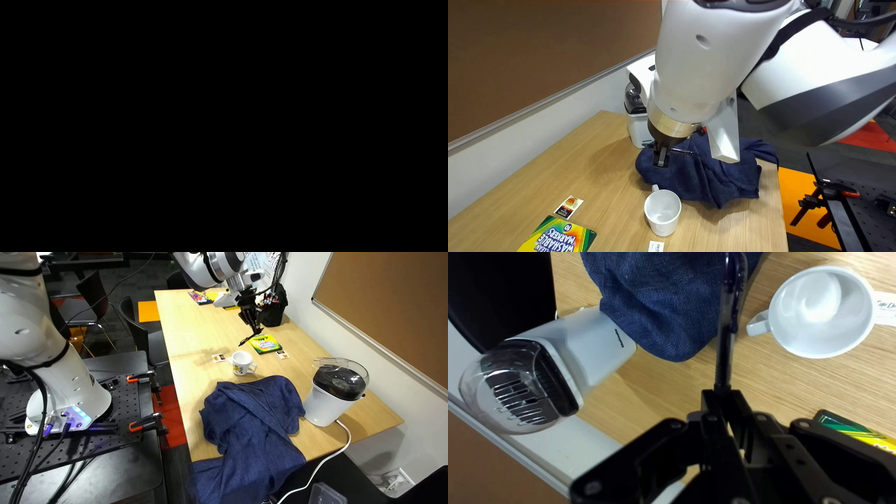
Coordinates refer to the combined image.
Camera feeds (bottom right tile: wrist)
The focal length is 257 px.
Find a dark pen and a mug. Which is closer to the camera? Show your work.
Dark pen: pixel (727, 321), depth ≈ 14.7 cm
Mug: pixel (820, 314), depth ≈ 31.3 cm
Compare the depths: 14.7 < 31.3
Answer: dark pen
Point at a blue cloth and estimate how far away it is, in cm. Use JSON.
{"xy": [661, 304], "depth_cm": 38.5}
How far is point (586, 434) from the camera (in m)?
0.804
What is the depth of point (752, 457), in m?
0.125
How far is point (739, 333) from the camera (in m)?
0.405
